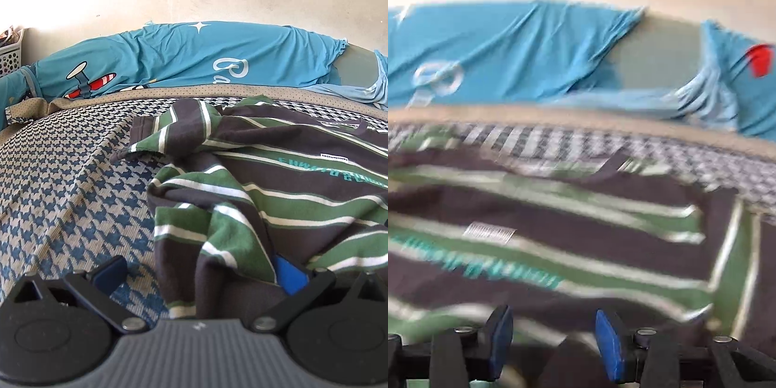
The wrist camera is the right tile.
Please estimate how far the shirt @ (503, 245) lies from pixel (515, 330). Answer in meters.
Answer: 0.08 m.
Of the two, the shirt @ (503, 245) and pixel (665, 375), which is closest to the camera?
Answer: Pixel (665, 375).
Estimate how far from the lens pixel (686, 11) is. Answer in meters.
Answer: 0.52 m.
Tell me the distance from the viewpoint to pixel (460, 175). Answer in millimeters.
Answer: 305 mm.
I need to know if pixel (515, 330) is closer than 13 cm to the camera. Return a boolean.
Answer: False
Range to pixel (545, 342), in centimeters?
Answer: 19 cm.
